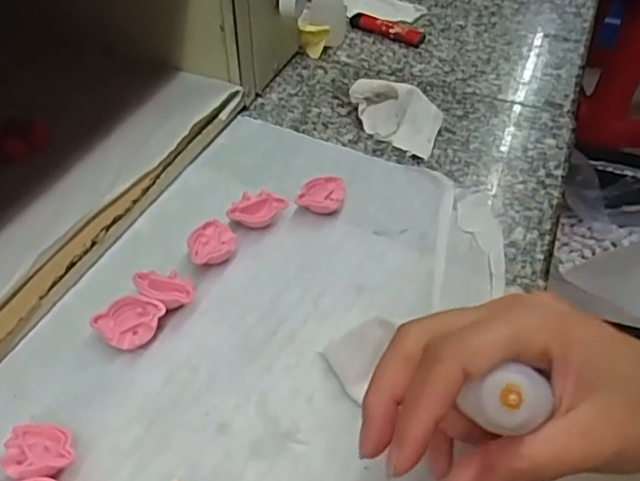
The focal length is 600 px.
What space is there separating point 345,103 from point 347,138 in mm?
45

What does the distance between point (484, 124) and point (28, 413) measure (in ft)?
1.229

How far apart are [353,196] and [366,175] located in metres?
0.030

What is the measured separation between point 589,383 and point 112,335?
22.8 cm

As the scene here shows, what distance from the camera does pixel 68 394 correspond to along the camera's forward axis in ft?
0.972

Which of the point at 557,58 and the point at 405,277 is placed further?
the point at 557,58

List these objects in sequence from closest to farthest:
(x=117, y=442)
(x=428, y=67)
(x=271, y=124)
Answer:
(x=117, y=442), (x=271, y=124), (x=428, y=67)

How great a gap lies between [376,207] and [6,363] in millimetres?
234

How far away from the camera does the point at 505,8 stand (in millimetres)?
645

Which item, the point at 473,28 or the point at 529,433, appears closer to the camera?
the point at 529,433

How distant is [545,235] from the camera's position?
38.9 cm

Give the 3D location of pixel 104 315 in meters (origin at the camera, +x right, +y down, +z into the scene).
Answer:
(-0.113, 0.040, 0.315)

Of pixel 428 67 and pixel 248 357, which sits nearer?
pixel 248 357

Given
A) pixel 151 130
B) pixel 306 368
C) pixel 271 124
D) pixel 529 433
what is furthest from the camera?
pixel 271 124

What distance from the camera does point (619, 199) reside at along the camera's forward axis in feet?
4.169

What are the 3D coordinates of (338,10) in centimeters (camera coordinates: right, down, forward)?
(1.7, -21.4, 55.8)

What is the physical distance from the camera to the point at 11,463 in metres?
0.260

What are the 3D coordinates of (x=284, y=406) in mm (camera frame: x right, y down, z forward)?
(-18, 81, 294)

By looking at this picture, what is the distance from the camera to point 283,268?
1.183ft

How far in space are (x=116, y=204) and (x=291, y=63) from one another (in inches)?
9.58

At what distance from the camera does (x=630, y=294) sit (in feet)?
4.048

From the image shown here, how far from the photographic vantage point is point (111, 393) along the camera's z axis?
0.299m

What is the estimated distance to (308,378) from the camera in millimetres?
306
